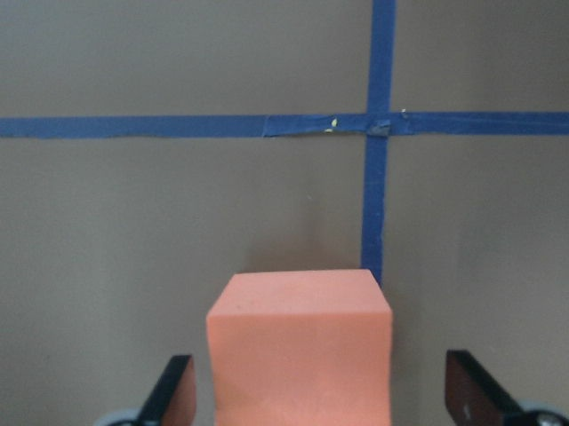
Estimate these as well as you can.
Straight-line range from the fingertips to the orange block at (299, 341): 34 mm.
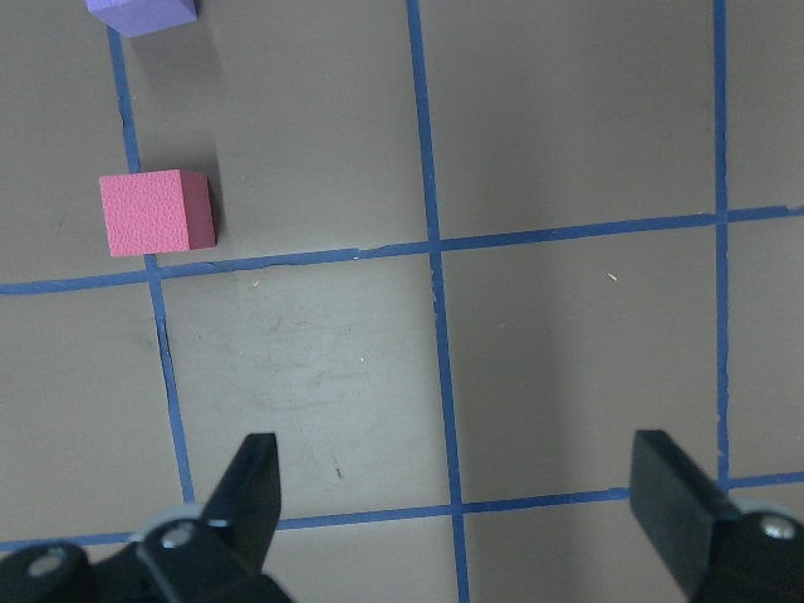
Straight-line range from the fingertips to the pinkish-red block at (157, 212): 351 mm.
